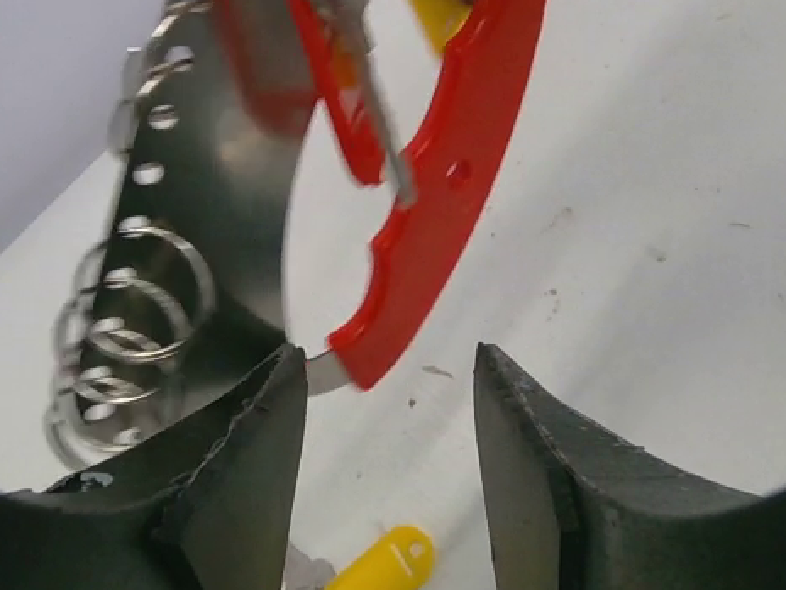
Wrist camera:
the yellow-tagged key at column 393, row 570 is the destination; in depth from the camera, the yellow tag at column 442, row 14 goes farther
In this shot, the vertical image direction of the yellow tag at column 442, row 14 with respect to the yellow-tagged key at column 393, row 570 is up.
